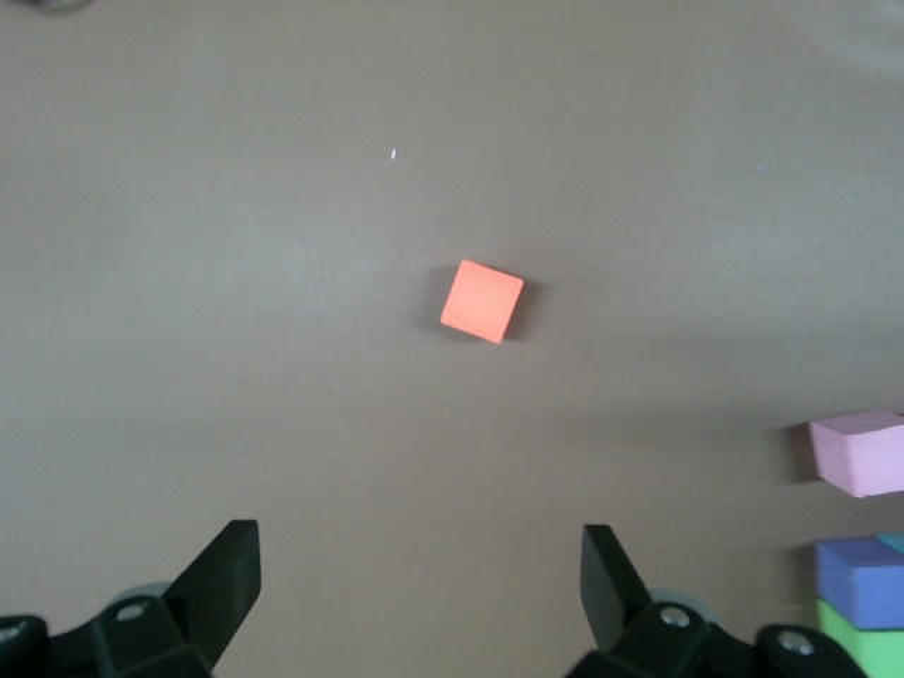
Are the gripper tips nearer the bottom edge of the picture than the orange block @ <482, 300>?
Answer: yes
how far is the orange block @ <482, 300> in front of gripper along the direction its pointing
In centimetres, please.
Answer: 35.1 cm
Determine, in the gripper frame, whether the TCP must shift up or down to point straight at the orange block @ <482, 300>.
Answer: up
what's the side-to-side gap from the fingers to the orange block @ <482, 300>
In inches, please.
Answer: right 1.3 in
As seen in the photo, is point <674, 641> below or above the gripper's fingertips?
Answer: below
